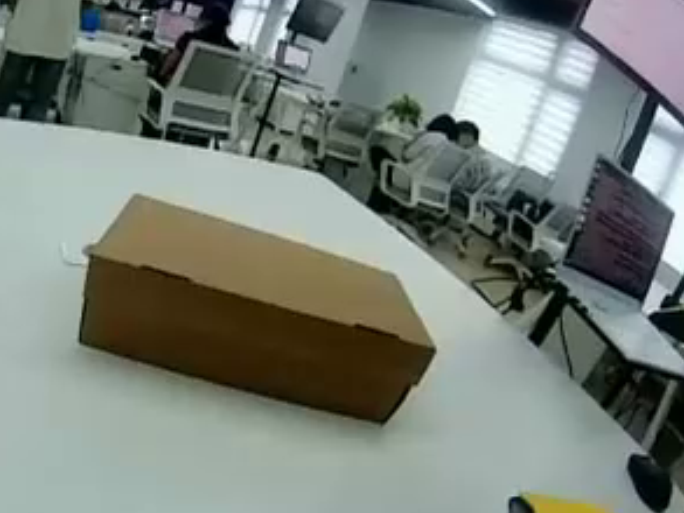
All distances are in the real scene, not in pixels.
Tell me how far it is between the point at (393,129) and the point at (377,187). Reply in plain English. The point at (393,129) and the point at (377,187) are 58 cm apart.
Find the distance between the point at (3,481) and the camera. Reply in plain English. The point at (3,481) is at a depth of 22 cm.
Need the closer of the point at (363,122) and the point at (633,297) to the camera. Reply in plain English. Of the point at (363,122) and the point at (633,297), nearest the camera position is the point at (633,297).
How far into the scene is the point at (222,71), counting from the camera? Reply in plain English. The distance between the camera and the point at (222,71) comes out to 267 cm.
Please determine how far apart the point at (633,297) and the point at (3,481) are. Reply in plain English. The segment joining the point at (633,297) and the point at (3,481) has a length of 115 cm.
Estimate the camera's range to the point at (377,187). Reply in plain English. In camera coordinates, the point at (377,187) has a depth of 410 cm.
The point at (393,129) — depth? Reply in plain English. The distance between the camera and the point at (393,129) comes out to 422 cm.
